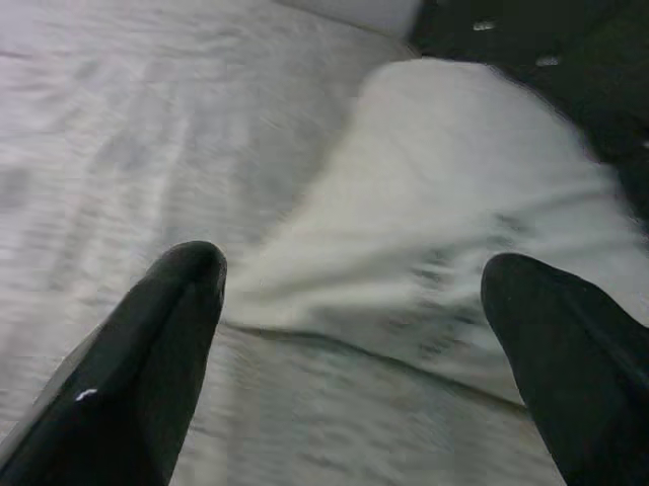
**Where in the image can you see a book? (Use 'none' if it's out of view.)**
none

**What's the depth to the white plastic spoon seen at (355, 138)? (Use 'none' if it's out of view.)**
none

**I need to know if the pillow seen at (446, 233) is closer than 400mm to the camera. Answer yes or no. (Use 'none' if it's out of view.)**
yes

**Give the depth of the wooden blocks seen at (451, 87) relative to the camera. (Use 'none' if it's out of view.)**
none

**So how far away from us is the point at (245, 111) in this picture?**
627mm

